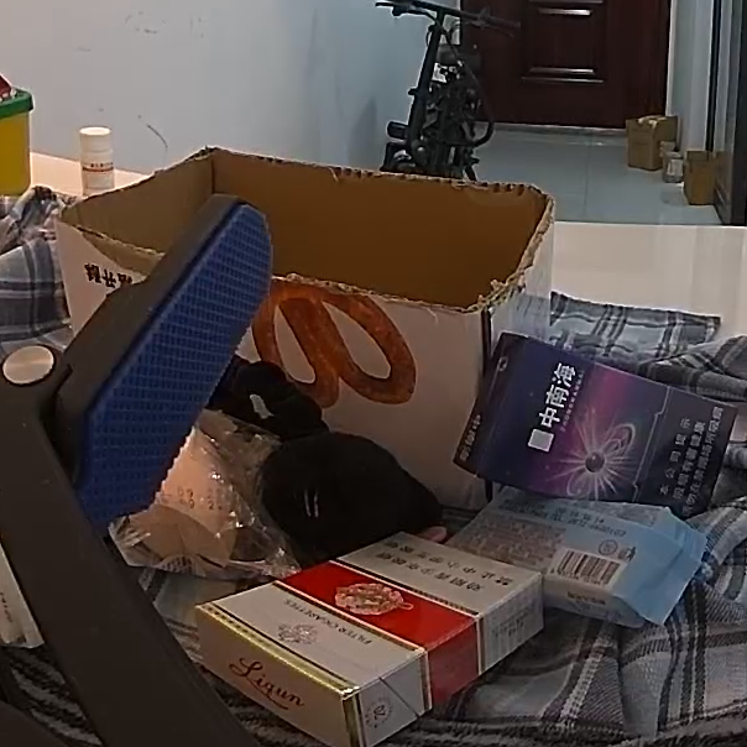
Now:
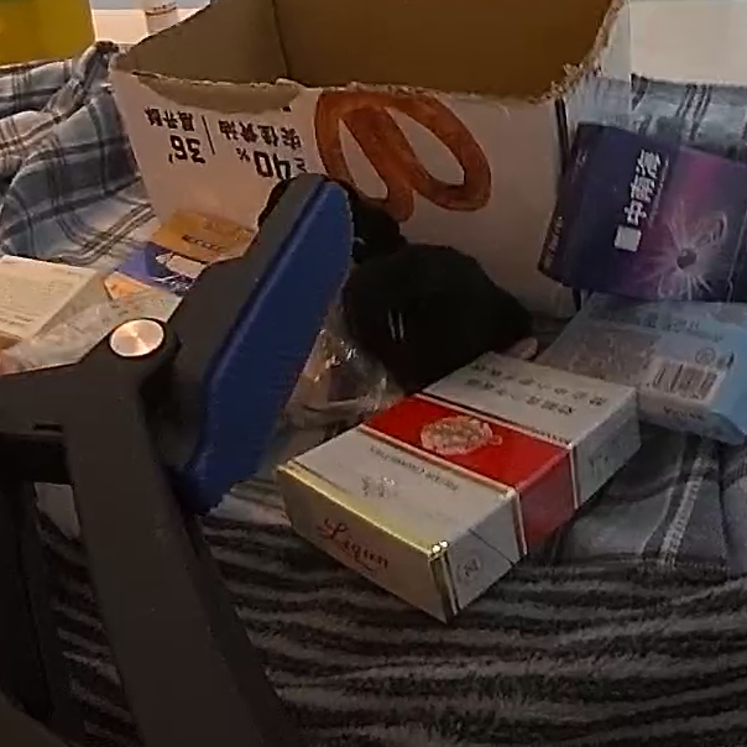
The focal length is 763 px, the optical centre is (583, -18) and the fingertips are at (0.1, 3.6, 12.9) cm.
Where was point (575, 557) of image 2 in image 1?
[477, 717]
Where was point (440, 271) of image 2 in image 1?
[358, 458]
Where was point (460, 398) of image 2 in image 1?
[373, 568]
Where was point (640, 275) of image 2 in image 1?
[550, 473]
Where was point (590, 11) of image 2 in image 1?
[517, 232]
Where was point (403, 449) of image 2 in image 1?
[318, 605]
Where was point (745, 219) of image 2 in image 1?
[652, 430]
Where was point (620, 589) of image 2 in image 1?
[520, 744]
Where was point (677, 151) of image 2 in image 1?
[591, 365]
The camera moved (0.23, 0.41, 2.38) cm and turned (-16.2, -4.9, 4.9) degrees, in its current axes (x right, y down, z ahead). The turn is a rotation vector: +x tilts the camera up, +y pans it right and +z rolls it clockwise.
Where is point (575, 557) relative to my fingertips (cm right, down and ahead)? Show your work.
In image 1: (477, 717)
Lens distortion: too large to triangulate
Depth by eye ≈ 15.5 cm
Right of the camera ≈ -0.2 cm
Down from the camera ≈ 14.8 cm
Offset = (right, down, depth) − fingertips = (-0.2, 14.8, 15.5) − (0.1, 3.6, 12.9) = (-0.3, 11.2, 2.6) cm
Would closing now pinch that exact spot? no
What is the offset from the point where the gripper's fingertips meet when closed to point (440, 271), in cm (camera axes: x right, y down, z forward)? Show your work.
In image 1: (358, 458)
Lens distortion: too large to triangulate
Depth by eye ≈ 21.4 cm
Right of the camera ≈ -4.3 cm
Down from the camera ≈ 8.6 cm
Offset = (right, down, depth) − fingertips = (-4.3, 8.6, 21.4) − (0.1, 3.6, 12.9) = (-4.4, 5.0, 8.5) cm
Would closing now pinch that exact spot? no
